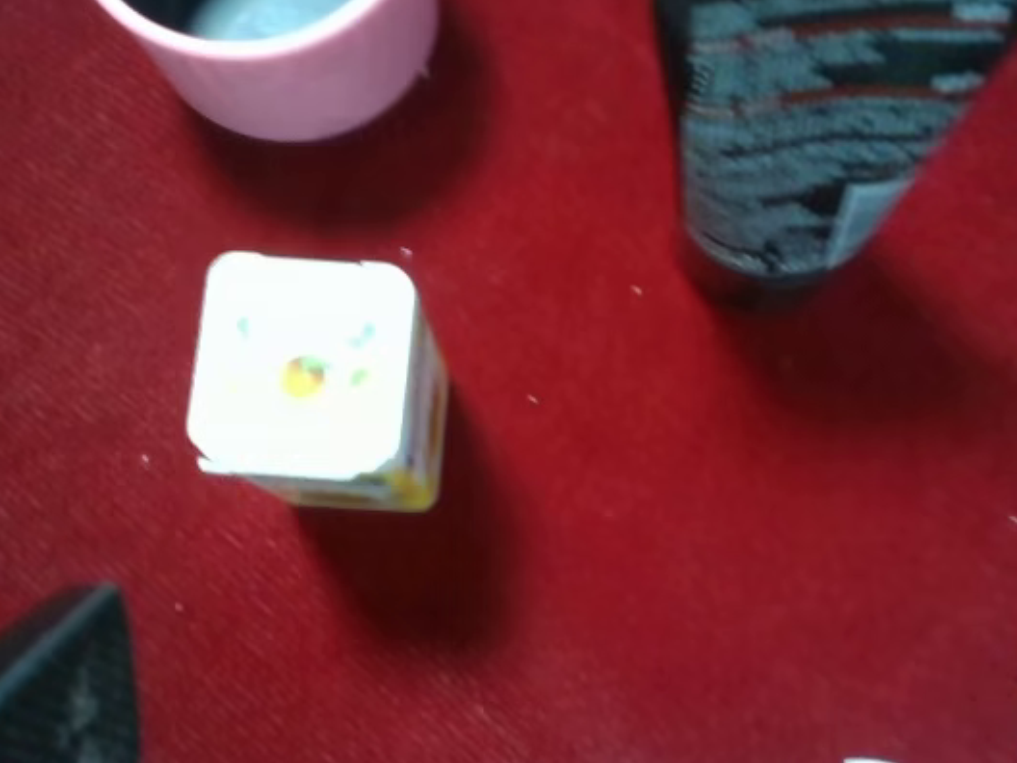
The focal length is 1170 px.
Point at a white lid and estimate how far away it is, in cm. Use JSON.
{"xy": [299, 395], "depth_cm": 22.7}
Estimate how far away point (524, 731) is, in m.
0.287
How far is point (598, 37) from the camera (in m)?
0.331
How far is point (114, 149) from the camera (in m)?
0.325
